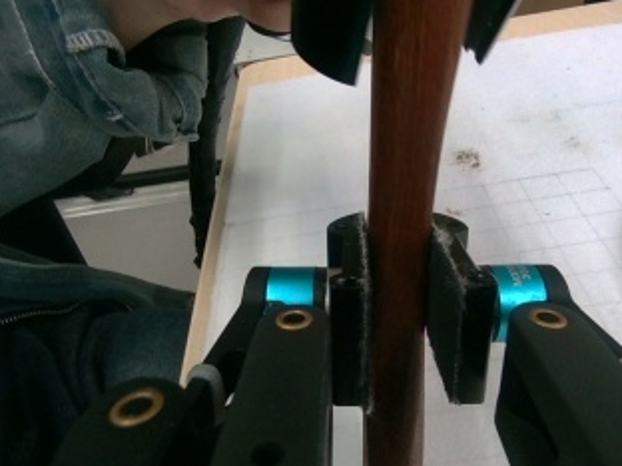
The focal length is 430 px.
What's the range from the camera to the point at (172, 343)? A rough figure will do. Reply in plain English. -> The point at (172, 343) has a depth from the camera of 33 cm.
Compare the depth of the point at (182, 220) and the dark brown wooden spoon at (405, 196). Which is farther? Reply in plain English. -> Between the point at (182, 220) and the dark brown wooden spoon at (405, 196), the more distant from the lens is the point at (182, 220).
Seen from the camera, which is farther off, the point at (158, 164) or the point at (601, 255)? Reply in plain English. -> Of the pair the point at (158, 164) and the point at (601, 255), the one farther out is the point at (158, 164).
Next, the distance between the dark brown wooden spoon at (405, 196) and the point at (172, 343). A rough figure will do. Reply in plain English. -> Taking depth into account, the dark brown wooden spoon at (405, 196) and the point at (172, 343) are 29 cm apart.
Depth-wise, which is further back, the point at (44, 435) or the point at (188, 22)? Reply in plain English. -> Between the point at (44, 435) and the point at (188, 22), the object deeper in the scene is the point at (44, 435).
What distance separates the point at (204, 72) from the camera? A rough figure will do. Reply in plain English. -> Along the camera's viewing axis, the point at (204, 72) is 25 cm out.
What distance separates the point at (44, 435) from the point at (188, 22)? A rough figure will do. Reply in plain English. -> A straight line from the point at (44, 435) to the point at (188, 22) would be 25 cm long.
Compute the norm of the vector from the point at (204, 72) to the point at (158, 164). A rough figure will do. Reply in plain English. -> Taking depth into account, the point at (204, 72) and the point at (158, 164) are 141 cm apart.
